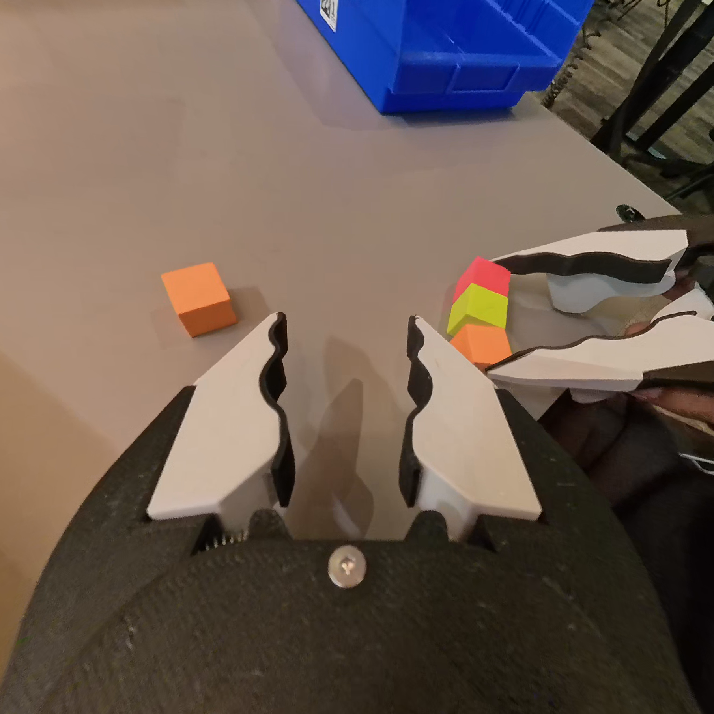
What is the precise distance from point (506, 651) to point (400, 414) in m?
0.138

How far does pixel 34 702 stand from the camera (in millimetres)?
41

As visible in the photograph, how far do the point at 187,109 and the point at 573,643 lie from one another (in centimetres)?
35.2

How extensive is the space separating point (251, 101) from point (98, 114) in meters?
0.116

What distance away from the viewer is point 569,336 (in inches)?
9.24

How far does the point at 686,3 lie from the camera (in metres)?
0.889

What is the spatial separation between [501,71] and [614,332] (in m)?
0.265

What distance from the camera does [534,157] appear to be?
33.4 cm

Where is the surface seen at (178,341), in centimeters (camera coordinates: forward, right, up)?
(16.9, -9.6, 0.9)

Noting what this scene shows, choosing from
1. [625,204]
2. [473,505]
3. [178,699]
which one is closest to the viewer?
[178,699]

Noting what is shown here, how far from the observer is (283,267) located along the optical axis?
20.5 centimetres

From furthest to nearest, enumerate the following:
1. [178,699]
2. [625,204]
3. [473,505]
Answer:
[625,204] > [473,505] > [178,699]

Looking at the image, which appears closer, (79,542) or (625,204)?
(79,542)

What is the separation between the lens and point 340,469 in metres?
0.161

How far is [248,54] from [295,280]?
0.270 meters

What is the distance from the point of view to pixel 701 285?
16.9 cm

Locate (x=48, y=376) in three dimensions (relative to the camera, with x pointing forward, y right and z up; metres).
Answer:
(0.148, -0.146, -0.009)

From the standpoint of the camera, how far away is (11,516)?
12.5cm

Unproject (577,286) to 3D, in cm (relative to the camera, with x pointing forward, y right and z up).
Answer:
(21.2, 14.7, 4.8)

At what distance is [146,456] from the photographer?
7.2cm

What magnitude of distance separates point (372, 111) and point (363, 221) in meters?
0.152

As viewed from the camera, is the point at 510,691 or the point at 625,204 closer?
the point at 510,691
